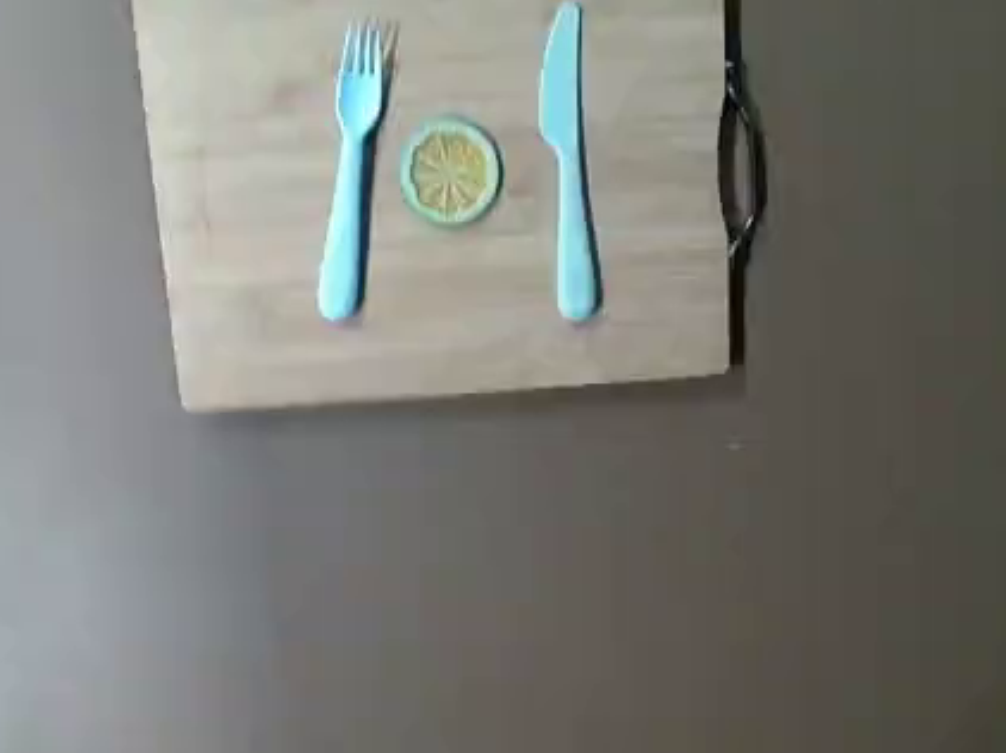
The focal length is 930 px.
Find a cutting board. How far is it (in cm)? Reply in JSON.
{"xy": [237, 53], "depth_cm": 52.8}
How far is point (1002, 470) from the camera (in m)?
0.571
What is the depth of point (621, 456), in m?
0.575
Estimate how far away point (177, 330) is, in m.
0.560
